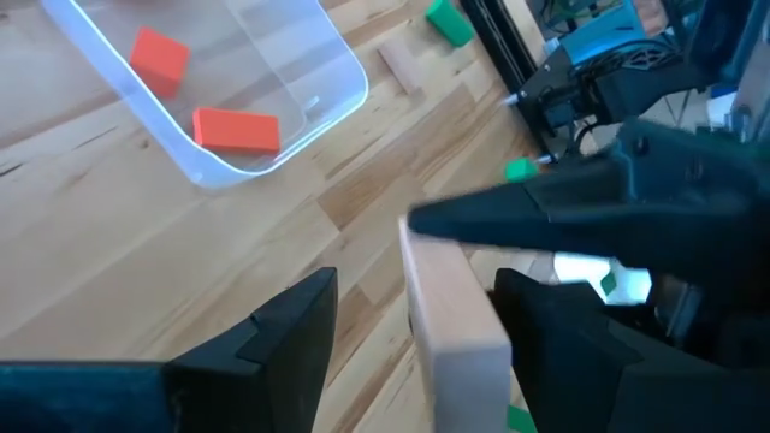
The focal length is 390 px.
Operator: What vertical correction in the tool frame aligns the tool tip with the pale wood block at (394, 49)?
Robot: Up by 0.09 meters.
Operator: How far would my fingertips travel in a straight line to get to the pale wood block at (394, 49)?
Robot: About 0.39 meters.
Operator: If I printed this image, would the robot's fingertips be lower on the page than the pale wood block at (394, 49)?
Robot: Yes.
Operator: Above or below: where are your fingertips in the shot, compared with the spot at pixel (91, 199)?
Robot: Below.
